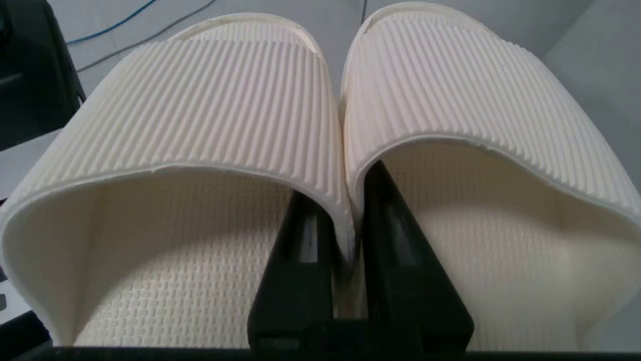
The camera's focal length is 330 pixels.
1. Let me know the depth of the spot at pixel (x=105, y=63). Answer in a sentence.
From the lens, the spot at pixel (x=105, y=63) is about 0.861 metres away.
